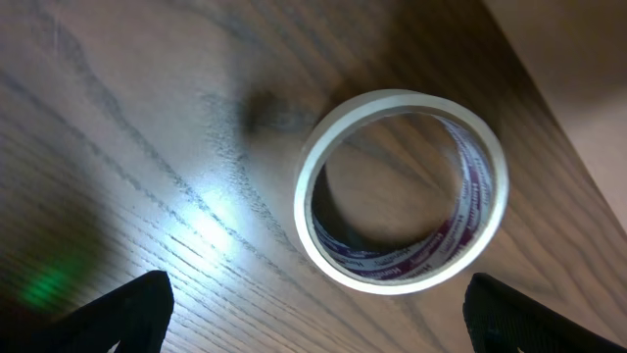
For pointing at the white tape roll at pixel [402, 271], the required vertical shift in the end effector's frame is down.
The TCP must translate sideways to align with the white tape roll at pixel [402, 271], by 42 mm to the right.
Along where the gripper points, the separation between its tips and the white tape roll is 45 mm.
